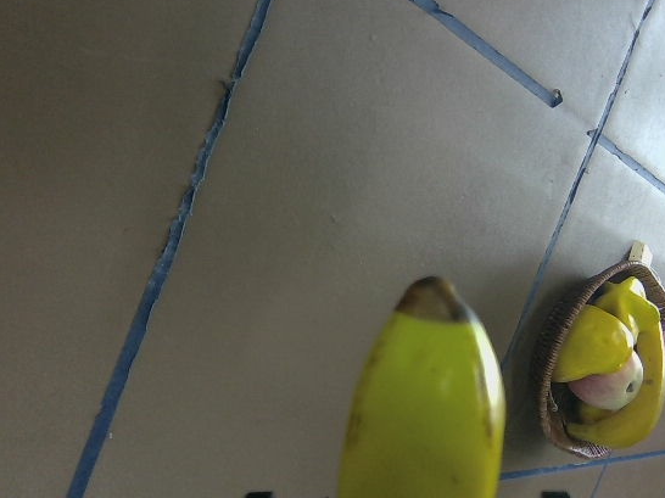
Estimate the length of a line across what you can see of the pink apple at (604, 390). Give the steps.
Physical size ≈ 7.2 cm
Opposite edges: (583, 401), (642, 372)
Apparent size = √((642 - 583)² + (401 - 372)²) = 66 px
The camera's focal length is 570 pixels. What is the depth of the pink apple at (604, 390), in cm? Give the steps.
Distance = focal length × physical size / apparent size = 570 × 7.2 / 66 = 62.2 cm
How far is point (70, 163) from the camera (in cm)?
28.1
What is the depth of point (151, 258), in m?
0.321
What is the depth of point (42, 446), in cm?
31.0
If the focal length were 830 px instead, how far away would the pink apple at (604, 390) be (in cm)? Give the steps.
Distance = focal length × physical size / apparent size = 830 × 7.2 / 66 = 90.5 cm
